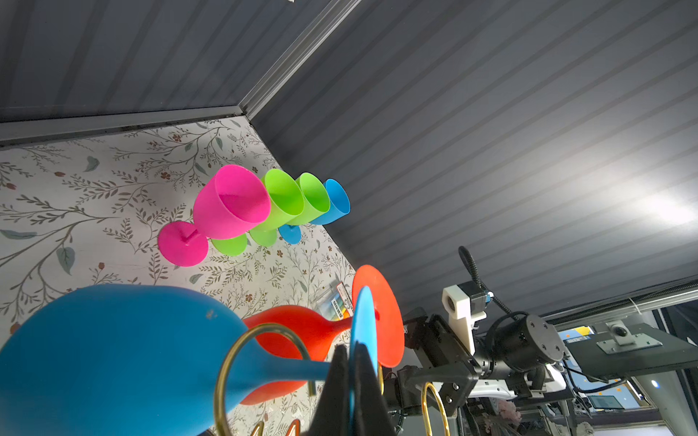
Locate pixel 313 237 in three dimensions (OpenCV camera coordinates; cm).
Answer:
(-10.1, 5.1, 69.4)

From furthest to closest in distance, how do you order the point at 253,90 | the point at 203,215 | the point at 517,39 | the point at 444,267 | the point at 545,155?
the point at 444,267 > the point at 253,90 > the point at 545,155 > the point at 517,39 > the point at 203,215

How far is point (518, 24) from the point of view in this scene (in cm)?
51.6

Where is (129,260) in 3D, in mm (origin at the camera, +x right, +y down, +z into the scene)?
(-302, 54, 336)

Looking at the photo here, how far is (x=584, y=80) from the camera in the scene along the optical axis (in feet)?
1.714

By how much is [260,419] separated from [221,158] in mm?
471

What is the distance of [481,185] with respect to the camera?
65.7 centimetres

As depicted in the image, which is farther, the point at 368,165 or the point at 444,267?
the point at 444,267

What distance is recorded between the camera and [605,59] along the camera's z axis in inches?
19.75

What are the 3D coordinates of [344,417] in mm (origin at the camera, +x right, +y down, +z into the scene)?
(-1, 47, 61)

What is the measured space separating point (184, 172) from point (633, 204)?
1.004 m

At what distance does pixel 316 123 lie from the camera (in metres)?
0.709

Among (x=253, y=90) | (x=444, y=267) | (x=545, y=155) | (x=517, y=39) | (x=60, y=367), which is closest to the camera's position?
(x=60, y=367)

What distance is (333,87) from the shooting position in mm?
658

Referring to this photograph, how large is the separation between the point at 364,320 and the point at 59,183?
438 millimetres

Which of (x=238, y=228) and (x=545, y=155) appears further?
(x=545, y=155)

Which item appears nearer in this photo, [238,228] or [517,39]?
[238,228]

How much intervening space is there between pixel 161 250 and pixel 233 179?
15.4 centimetres

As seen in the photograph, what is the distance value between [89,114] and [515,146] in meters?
0.852

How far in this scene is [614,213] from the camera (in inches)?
23.80

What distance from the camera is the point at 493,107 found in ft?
1.914

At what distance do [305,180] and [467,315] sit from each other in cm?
35.7

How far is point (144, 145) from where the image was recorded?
1.376ft
